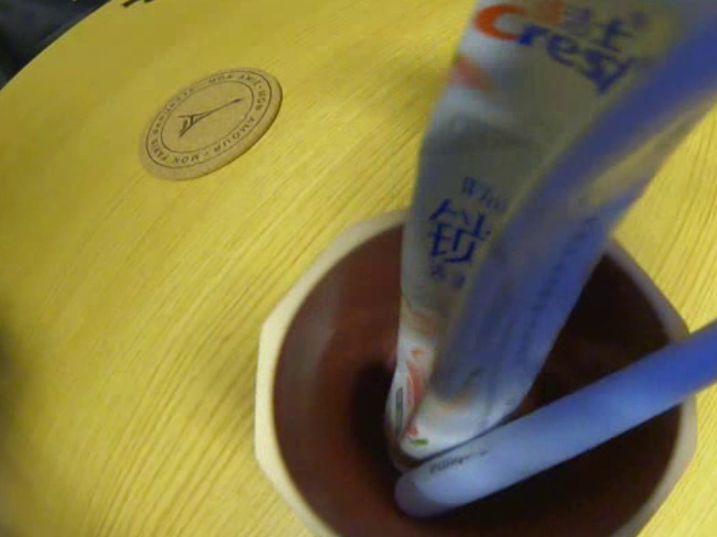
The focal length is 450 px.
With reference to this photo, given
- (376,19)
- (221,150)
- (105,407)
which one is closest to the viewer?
(105,407)

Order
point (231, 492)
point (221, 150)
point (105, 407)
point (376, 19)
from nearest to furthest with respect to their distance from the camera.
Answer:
1. point (231, 492)
2. point (105, 407)
3. point (221, 150)
4. point (376, 19)

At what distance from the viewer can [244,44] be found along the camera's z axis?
275 millimetres

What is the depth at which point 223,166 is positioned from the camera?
0.742ft

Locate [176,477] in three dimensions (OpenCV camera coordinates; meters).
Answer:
(-0.090, 0.103, 0.167)

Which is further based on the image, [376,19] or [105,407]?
[376,19]

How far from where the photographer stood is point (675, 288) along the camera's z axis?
0.505 feet

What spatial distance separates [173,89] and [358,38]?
5.26 inches

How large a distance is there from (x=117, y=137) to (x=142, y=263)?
0.125 metres

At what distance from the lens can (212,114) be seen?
246 millimetres

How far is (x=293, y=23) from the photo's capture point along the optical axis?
0.902ft

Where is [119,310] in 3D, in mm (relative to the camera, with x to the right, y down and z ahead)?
(-129, 21, 206)

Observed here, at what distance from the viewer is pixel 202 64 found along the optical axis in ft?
0.901

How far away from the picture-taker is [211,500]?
0.527 ft

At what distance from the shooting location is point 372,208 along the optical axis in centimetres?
19.8

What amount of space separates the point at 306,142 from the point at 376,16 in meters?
0.135

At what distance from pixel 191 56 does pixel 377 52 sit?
15.2 centimetres

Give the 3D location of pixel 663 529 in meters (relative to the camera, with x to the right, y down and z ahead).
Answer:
(0.120, 0.124, 0.116)

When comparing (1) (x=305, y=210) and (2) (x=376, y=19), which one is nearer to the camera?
(1) (x=305, y=210)

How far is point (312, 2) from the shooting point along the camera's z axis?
0.285 meters

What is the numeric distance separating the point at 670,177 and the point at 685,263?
54mm

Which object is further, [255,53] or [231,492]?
[255,53]

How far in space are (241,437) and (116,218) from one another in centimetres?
16.0
